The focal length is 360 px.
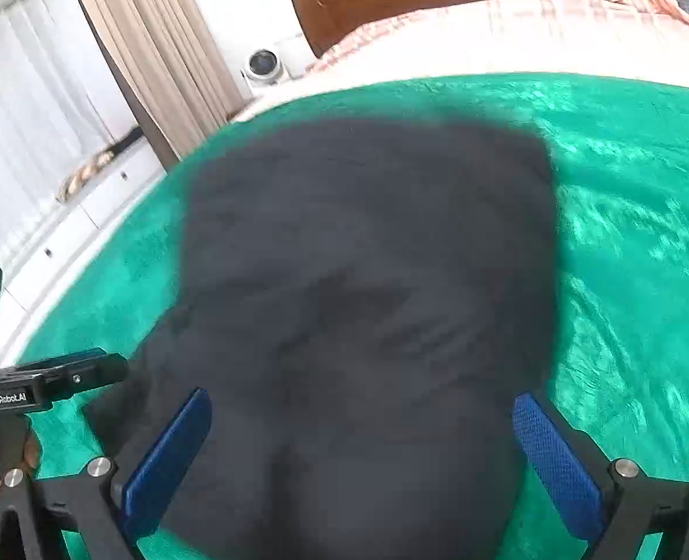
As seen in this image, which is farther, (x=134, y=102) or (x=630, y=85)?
(x=134, y=102)

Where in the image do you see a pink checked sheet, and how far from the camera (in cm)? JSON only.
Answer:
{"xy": [501, 33], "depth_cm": 88.2}

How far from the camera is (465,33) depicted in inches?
37.13

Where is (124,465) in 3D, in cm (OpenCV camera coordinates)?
(-5.6, 4.6, 6.9)

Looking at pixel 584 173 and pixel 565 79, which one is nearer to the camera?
pixel 584 173

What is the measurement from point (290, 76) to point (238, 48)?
0.43 m

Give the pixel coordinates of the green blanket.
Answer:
[675, 236]

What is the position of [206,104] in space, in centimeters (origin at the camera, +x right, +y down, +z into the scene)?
(-88.1, -110.6, 194.9)

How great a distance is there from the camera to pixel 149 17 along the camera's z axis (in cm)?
144.3

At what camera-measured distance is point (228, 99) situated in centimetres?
206.4

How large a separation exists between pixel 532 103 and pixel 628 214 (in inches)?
15.24

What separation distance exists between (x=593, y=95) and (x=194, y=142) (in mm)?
2081

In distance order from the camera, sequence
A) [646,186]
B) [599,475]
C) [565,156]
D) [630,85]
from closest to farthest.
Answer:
1. [599,475]
2. [646,186]
3. [565,156]
4. [630,85]

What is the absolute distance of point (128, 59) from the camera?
4.763 ft

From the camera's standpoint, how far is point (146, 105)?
1.64 metres

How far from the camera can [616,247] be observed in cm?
29.3

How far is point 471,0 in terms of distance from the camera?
3.386ft

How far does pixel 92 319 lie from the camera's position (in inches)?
21.72

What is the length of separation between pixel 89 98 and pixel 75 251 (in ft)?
3.72
